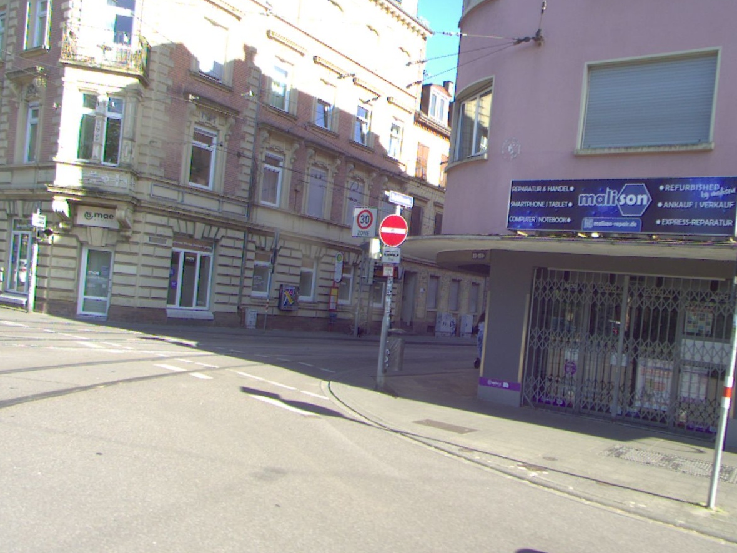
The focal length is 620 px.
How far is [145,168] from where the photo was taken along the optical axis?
21.9 m

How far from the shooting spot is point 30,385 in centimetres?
813

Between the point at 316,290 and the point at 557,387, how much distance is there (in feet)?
61.6

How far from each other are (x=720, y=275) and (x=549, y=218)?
282 centimetres

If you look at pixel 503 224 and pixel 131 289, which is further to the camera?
pixel 131 289

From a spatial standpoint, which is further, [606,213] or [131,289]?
[131,289]

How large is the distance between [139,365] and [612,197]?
27.4 feet

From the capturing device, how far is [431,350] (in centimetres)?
2498

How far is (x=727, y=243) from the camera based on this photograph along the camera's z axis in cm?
817

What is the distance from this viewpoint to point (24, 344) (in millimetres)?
12662

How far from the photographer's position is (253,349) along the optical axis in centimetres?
1690

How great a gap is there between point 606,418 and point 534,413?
1350 millimetres

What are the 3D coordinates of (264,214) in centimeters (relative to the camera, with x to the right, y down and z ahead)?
(-416, -240, 2591)

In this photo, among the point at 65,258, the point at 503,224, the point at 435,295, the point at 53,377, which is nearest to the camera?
the point at 53,377

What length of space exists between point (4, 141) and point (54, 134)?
136 inches

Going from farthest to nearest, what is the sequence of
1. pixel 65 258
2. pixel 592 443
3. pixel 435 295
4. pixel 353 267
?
1. pixel 435 295
2. pixel 353 267
3. pixel 65 258
4. pixel 592 443

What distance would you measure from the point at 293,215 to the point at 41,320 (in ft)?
35.0

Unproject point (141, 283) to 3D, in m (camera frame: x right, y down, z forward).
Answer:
(-7.62, 0.29, 21.88)

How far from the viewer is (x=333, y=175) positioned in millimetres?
28816

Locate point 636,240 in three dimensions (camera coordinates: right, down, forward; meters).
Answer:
(3.94, -0.52, 8.77)

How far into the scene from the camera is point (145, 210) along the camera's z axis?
71.8 ft

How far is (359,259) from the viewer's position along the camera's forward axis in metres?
30.5

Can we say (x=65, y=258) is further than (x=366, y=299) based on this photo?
No
